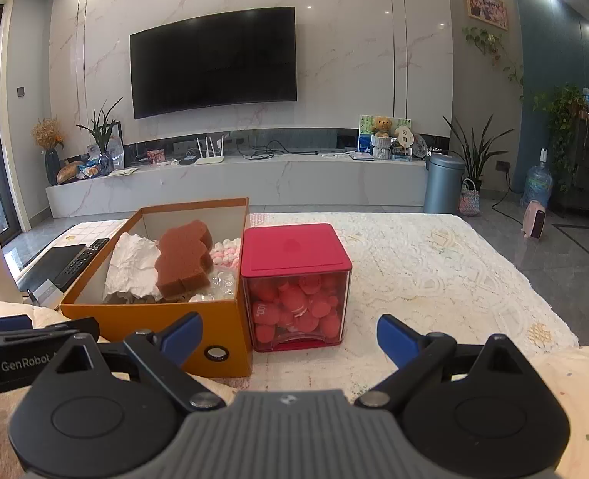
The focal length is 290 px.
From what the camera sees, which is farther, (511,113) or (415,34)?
(511,113)

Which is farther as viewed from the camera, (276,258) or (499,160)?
(499,160)

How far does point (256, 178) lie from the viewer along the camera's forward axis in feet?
6.226

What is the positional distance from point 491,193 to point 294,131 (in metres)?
1.805

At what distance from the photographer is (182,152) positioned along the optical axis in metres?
2.029

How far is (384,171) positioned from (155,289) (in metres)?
1.778

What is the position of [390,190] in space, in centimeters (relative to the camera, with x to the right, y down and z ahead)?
(66.1, -33.8, 190.2)

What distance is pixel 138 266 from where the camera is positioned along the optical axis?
0.373 meters

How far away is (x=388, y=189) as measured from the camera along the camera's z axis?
189.9 centimetres

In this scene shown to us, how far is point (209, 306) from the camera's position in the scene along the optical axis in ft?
0.837

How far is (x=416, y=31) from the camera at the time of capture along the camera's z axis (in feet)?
5.114

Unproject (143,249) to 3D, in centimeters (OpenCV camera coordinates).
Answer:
(-23.0, 1.4, 39.6)

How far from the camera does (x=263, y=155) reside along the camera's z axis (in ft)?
6.482

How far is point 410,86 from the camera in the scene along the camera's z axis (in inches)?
69.97

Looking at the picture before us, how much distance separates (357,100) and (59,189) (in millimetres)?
2579

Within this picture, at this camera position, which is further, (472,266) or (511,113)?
(511,113)

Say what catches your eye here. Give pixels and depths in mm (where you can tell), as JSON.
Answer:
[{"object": "orange cardboard box", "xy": [157, 320], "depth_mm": 250}, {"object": "red lid", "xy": [293, 246], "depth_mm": 356}, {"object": "brown bear-shaped sponge", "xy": [184, 258], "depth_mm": 352}, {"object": "lace cloth", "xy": [449, 266]}]

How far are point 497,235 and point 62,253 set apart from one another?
7.029 ft
